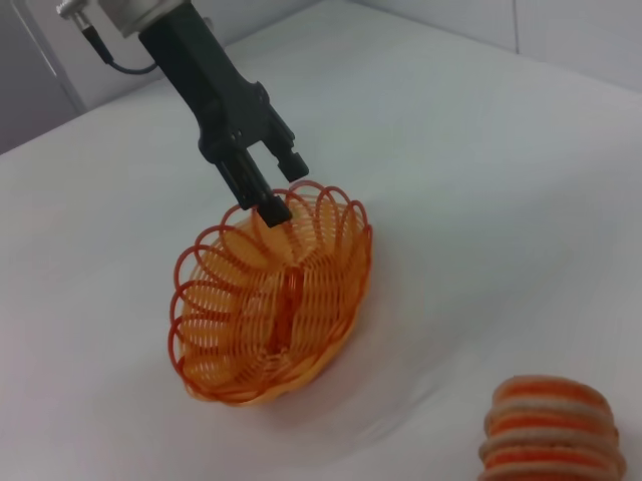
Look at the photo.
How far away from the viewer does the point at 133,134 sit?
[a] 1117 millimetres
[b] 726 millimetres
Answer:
b
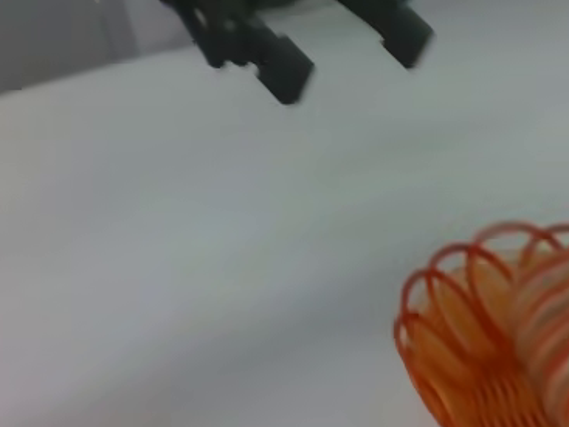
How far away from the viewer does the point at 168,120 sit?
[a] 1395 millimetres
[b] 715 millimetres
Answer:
b
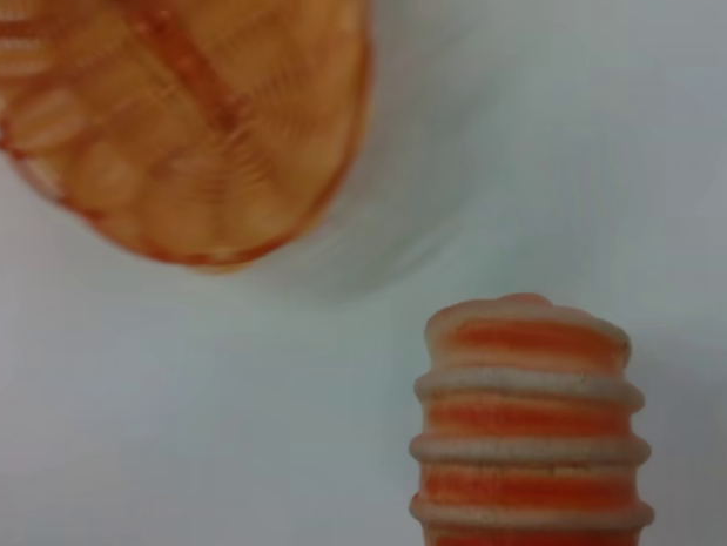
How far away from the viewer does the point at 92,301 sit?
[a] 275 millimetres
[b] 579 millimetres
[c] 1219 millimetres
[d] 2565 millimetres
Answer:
a
